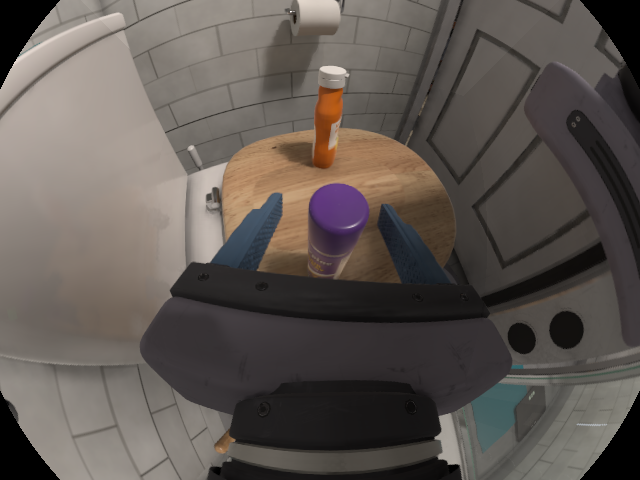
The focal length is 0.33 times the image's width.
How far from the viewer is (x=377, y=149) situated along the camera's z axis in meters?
0.422

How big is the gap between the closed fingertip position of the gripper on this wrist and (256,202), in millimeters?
186

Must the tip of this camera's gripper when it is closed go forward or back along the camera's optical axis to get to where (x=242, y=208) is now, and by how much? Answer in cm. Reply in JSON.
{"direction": "forward", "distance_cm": 13.4}

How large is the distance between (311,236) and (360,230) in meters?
0.043

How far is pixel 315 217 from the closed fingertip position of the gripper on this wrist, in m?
0.060

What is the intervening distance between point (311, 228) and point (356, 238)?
0.036 m

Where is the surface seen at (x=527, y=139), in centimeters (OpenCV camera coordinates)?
(61.1, -29.6, 36.2)

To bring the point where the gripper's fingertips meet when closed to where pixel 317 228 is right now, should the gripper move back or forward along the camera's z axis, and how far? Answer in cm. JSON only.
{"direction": "back", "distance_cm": 5.3}

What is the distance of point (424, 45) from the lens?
0.474 metres

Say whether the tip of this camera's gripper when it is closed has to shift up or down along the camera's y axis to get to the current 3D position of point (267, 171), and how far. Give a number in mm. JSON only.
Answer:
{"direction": "up", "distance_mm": 98}

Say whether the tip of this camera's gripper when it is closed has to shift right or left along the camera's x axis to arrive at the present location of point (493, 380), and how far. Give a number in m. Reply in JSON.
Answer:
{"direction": "right", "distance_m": 0.047}

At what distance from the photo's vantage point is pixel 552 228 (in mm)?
351

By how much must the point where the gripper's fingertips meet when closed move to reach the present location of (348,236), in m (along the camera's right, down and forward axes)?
(0.009, 0.028, -0.055)

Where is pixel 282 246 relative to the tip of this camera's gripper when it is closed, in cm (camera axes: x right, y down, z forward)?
(-6.7, 4.0, 10.9)

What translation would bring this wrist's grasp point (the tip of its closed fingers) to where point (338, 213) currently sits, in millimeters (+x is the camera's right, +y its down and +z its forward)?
(2, 11, -56)

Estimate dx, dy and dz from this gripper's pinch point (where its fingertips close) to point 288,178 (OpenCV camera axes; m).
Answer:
(-0.068, -0.080, 0.165)

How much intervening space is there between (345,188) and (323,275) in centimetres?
11.7

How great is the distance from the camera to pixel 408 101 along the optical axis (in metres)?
0.725

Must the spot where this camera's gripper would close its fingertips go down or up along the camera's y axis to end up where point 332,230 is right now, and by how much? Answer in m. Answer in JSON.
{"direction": "down", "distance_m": 0.024}

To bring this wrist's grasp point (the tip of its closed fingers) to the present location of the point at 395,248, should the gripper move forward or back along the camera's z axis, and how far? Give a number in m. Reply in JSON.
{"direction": "back", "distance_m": 0.052}
